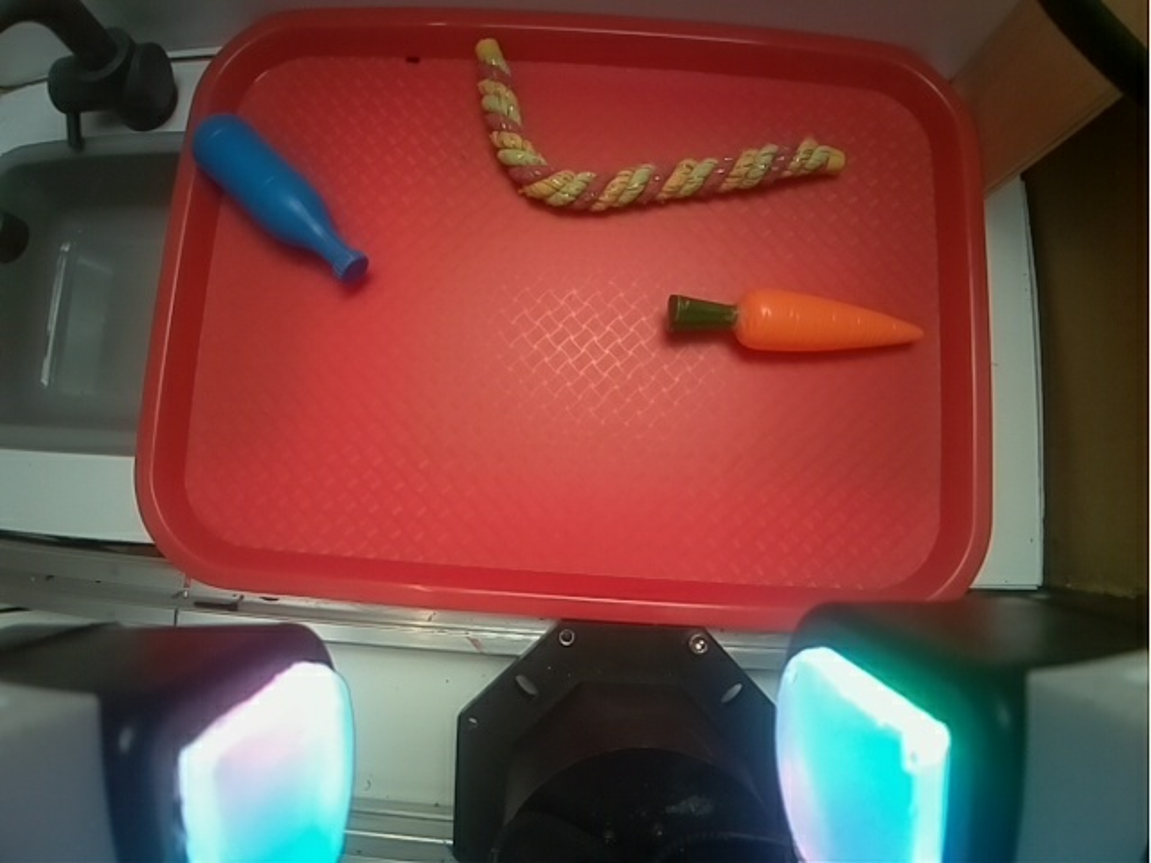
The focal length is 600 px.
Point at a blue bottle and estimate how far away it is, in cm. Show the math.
Pixel: (270, 195)
Edges: (257, 224), (303, 176)
Size in pixels = √((303 - 257)² + (224 - 176)²) = 66 px
Actual size ≈ 3.3 cm
Depth = focal length × actual size / size in pixels = 600 × 3.3 / 66 = 30.0 cm
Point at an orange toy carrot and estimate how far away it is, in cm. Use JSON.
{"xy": [808, 322], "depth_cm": 28.5}
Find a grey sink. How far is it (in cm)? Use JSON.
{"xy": [72, 290], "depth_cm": 32.4}
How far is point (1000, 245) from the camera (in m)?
0.311
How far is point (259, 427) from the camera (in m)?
0.296
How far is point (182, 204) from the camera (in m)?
0.292
